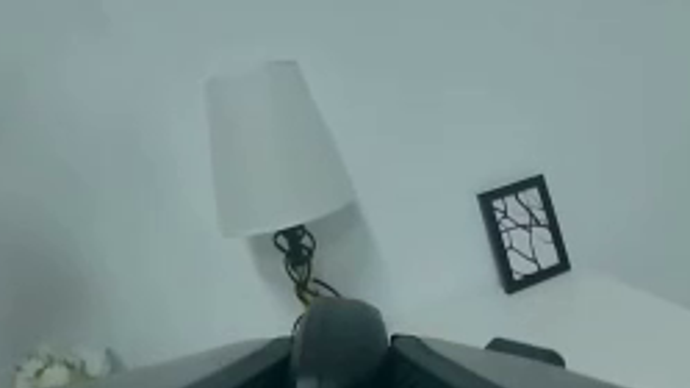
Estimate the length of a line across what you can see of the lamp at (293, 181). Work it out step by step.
Physical size: about 14.2 cm
Opposite edges: (218, 191), (347, 175)
Size in pixels = sqrt((347 - 218)^2 + (191 - 175)^2) = 130 px
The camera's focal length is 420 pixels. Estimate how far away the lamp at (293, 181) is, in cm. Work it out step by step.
Depth = focal length * physical size / size in pixels = 420 * 14.2 / 130 = 45.9 cm
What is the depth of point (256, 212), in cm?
42.3
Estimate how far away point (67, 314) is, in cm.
50.9
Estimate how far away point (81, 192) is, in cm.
51.8
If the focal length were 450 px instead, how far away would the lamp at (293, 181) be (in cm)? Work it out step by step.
Depth = focal length * physical size / size in pixels = 450 * 14.2 / 130 = 49.2 cm
